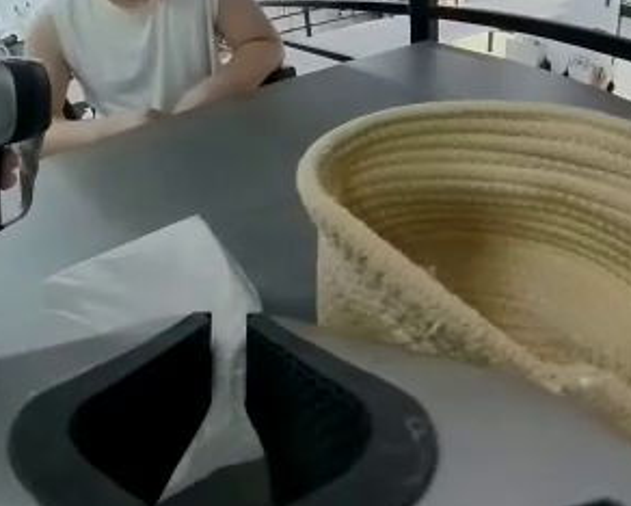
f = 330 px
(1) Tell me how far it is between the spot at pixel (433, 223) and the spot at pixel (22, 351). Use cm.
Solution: Roughly 24.5 centimetres.
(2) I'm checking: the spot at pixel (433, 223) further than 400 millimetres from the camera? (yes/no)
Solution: No.
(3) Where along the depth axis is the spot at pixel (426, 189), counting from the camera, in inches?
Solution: The spot at pixel (426, 189) sits about 6.7 inches away.
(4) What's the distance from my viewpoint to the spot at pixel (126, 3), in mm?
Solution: It's 374 millimetres away.
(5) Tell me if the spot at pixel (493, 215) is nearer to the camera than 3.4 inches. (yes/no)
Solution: No.
